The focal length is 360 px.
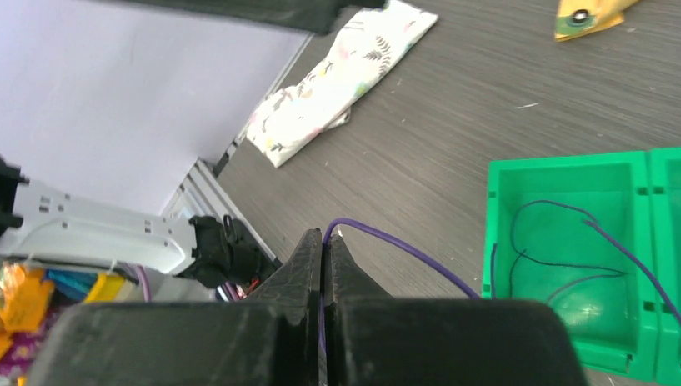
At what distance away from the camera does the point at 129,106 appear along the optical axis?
646 millimetres

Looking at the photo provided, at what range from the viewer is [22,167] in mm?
589

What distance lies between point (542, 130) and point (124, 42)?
25.19 inches

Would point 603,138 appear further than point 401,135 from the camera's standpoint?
No

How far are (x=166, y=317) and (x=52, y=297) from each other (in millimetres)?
942

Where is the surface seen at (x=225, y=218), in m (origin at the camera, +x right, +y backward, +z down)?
(-0.210, -0.652, 0.047)

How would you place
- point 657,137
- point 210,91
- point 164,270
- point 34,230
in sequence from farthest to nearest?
point 210,91
point 164,270
point 657,137
point 34,230

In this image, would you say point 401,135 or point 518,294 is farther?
point 401,135

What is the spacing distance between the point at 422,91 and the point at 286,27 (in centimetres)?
45.0

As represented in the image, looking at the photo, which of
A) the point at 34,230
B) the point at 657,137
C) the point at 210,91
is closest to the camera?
the point at 34,230

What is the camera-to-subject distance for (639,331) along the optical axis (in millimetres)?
269

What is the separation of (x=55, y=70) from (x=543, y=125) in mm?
703

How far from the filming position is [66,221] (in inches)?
13.68

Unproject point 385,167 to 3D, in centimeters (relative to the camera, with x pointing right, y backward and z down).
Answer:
(6.4, -52.1, -3.6)

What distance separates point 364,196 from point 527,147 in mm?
217

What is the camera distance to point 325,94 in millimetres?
588

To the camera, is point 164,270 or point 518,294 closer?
point 518,294

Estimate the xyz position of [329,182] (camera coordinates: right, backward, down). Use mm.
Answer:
(-17, -568, -15)

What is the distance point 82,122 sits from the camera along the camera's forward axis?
61.1cm

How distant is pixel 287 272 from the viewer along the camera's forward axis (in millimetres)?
99

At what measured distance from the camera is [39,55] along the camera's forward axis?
1.739ft

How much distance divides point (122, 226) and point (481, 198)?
0.41m

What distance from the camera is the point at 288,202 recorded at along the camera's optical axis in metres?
0.60
